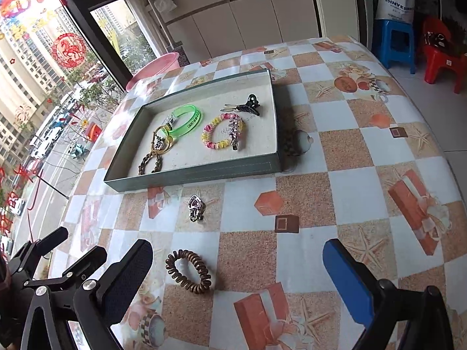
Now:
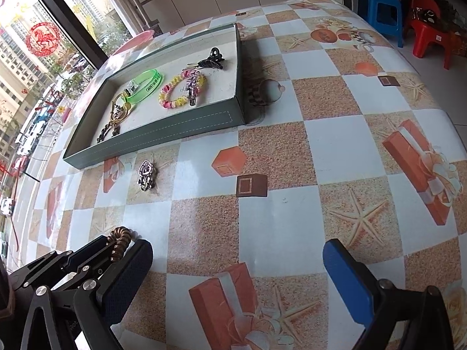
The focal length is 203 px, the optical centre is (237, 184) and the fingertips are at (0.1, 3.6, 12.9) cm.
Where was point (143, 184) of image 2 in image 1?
[193, 216]
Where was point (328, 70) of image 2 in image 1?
[348, 123]
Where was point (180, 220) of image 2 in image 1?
[227, 248]
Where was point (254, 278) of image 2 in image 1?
[287, 293]
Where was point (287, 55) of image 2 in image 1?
[314, 105]
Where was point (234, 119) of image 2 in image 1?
[273, 167]
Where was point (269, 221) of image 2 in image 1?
[300, 252]
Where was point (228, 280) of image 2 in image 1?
[266, 295]
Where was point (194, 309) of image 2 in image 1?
[237, 318]
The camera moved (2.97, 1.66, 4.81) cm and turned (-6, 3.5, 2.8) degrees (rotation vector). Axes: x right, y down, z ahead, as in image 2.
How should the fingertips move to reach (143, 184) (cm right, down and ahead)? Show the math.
Same point in image 1: (193, 216)
Lens distortion: too large to triangulate
Depth ≈ 19.3 cm
Right of the camera ≈ -9.6 cm
Down from the camera ≈ 0.0 cm
Offset = (right, down, depth) - fingertips = (-9.6, 0.0, 19.3) - (0.1, 3.6, 12.9) = (-9.7, -3.6, 6.4) cm
If I closed now, would that point be between the fingertips? no
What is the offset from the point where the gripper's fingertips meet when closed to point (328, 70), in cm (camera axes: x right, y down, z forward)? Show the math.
Same point in image 1: (348, 123)
Lens distortion: too large to triangulate
Depth ≈ 19.8 cm
Right of the camera ≈ 11.0 cm
Down from the camera ≈ -13.7 cm
Offset = (right, down, depth) - fingertips = (11.0, -13.7, 19.8) - (0.1, 3.6, 12.9) = (10.9, -17.3, 6.9) cm
If I closed now, would that point be between the fingertips? no
